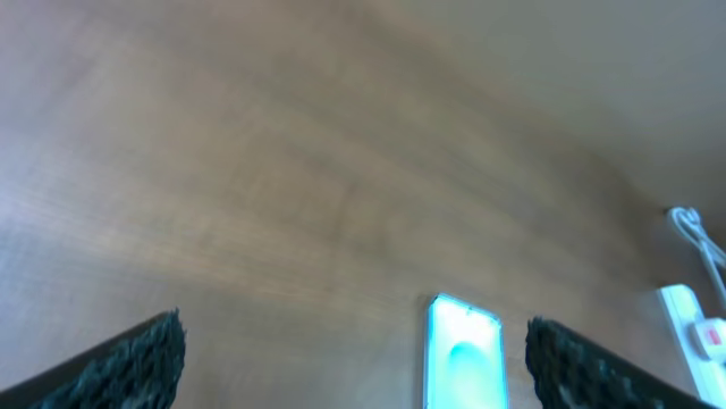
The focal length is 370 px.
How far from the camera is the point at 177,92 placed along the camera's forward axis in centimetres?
21.8

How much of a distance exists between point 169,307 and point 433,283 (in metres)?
0.176

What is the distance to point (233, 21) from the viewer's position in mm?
268

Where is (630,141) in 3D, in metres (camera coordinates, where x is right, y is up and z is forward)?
(0.422, 0.102, 0.577)

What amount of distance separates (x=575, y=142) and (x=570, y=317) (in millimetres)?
335

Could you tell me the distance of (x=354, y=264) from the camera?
0.239 metres

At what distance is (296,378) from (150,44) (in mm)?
211

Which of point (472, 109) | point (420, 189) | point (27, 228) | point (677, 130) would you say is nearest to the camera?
point (27, 228)

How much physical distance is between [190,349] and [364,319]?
0.327ft

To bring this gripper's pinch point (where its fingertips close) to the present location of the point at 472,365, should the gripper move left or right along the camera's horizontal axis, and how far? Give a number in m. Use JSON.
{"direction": "right", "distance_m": 0.075}

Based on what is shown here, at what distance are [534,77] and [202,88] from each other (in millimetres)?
444

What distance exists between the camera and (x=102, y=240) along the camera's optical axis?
0.165 m

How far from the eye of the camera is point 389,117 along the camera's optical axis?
1.073 feet

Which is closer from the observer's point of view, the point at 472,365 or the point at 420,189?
the point at 472,365

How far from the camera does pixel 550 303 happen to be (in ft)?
1.153

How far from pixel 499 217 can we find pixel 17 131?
354 millimetres

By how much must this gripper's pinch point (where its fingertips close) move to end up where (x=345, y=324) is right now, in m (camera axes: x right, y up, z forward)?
(-0.010, -0.036, 0.121)

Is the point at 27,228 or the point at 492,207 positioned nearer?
the point at 27,228

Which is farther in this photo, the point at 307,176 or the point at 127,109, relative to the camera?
the point at 307,176

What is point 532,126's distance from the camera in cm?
50.6

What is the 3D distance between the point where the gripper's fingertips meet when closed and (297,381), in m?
0.113

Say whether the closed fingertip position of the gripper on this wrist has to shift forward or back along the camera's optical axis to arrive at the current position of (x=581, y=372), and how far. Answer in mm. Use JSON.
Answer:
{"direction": "back", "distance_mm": 20}

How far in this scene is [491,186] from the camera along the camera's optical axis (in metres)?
0.378

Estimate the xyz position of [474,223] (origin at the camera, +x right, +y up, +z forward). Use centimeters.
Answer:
(10.1, -1.6, 33.4)

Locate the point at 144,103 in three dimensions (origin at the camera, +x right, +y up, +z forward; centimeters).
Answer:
(-12.2, 5.7, 20.3)

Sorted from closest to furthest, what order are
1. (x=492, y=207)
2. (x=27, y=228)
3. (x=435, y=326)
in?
(x=27, y=228) → (x=435, y=326) → (x=492, y=207)

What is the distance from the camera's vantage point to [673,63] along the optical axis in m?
0.465
